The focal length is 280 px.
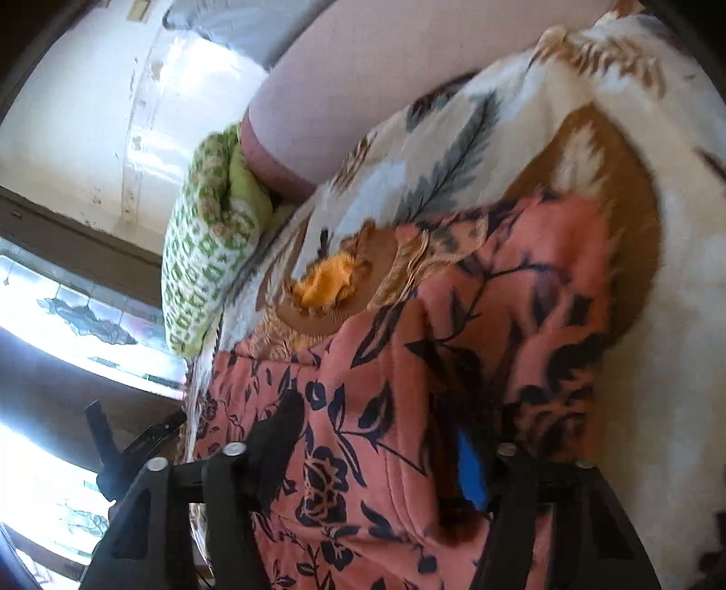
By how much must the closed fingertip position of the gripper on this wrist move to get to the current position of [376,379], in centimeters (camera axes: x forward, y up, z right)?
(-2.2, 1.3, 0.2)

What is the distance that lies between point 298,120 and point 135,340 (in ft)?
3.626

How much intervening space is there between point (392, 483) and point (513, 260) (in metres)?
0.103

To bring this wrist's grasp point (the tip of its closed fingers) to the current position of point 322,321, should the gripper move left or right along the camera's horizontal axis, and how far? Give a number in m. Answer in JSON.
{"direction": "left", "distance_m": 0.045}

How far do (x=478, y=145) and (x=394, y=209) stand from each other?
0.336ft

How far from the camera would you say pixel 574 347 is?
78mm

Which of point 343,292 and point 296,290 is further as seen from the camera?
point 296,290

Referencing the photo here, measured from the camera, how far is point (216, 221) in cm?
42.4

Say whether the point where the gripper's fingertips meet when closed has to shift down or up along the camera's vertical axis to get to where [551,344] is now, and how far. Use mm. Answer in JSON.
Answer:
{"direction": "up", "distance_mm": 27}

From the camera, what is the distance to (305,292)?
0.284m

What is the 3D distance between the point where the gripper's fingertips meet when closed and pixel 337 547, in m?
0.123

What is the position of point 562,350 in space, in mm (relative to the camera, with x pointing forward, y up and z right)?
(82, -11, 70)

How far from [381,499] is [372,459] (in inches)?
0.71

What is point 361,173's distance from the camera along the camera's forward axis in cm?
31.9

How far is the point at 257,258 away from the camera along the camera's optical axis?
498 mm

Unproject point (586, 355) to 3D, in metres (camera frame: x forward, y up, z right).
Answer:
(0.075, -0.013, 0.076)

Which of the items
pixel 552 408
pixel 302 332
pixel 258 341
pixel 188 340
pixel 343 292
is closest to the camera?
pixel 552 408

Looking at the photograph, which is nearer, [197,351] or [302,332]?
[302,332]

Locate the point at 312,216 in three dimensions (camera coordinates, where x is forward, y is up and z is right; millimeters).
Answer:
(384, 150, -81)

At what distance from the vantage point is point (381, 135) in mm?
314

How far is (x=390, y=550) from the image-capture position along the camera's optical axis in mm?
113

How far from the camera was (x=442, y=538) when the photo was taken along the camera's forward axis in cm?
8.4

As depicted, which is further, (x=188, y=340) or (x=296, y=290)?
(x=188, y=340)

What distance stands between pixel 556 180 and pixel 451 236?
0.083 metres

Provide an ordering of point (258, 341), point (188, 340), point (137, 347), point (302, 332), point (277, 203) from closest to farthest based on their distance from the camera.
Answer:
point (302, 332) < point (258, 341) < point (277, 203) < point (188, 340) < point (137, 347)

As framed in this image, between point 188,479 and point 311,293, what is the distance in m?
0.223

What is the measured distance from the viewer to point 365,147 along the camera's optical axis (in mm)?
333
